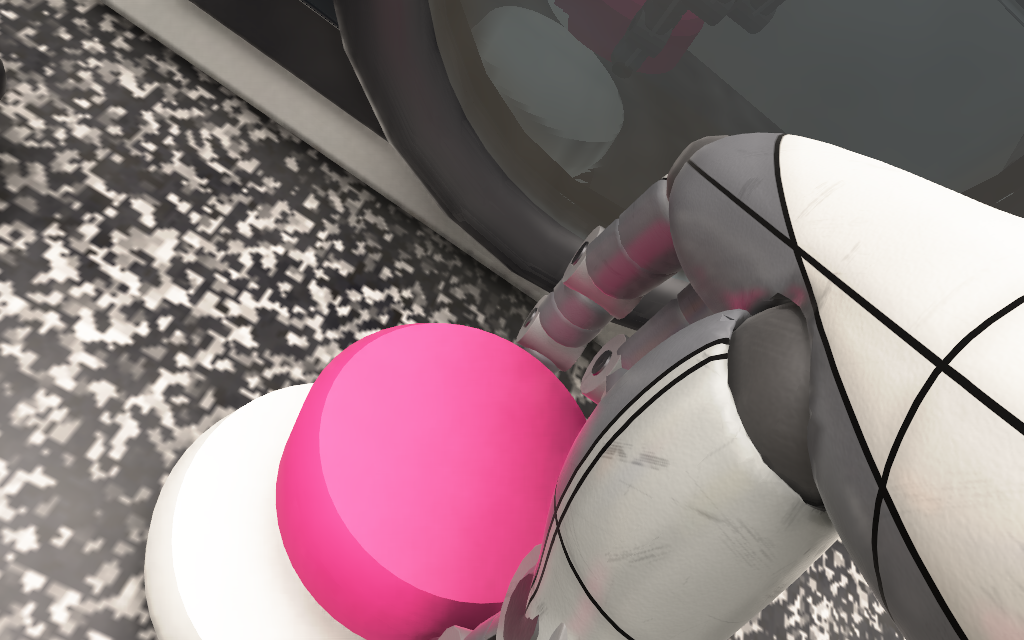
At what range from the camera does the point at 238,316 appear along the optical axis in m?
0.276

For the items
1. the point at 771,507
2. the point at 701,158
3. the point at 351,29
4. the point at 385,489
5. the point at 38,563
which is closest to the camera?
the point at 771,507

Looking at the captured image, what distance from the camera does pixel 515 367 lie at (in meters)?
0.190

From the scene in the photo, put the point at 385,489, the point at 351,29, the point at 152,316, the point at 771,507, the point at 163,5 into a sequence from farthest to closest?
1. the point at 163,5
2. the point at 152,316
3. the point at 351,29
4. the point at 385,489
5. the point at 771,507

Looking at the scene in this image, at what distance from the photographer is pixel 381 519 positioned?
0.503 feet

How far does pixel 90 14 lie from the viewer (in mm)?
305

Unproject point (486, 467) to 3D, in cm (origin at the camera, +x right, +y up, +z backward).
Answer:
(-0.6, -3.3, -17.0)

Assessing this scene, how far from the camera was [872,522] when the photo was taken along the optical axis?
66 mm

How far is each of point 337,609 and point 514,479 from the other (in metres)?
0.047

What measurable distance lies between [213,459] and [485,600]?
95 millimetres

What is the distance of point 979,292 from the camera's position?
2.63 inches

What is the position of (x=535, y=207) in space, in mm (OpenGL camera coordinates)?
(9, 41, -277)

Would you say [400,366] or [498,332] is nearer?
[400,366]

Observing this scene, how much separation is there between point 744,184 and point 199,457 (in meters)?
0.164

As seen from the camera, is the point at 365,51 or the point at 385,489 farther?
the point at 365,51

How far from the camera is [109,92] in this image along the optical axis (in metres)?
0.292

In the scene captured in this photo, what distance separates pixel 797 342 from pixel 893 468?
0.021m

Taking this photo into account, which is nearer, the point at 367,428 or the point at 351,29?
the point at 367,428

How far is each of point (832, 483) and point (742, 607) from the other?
1.05 inches

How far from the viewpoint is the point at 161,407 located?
0.246 metres

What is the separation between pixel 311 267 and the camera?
1.000 feet

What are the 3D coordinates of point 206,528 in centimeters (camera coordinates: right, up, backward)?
(-7.9, -5.4, -19.5)

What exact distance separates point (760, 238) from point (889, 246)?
0.020 metres
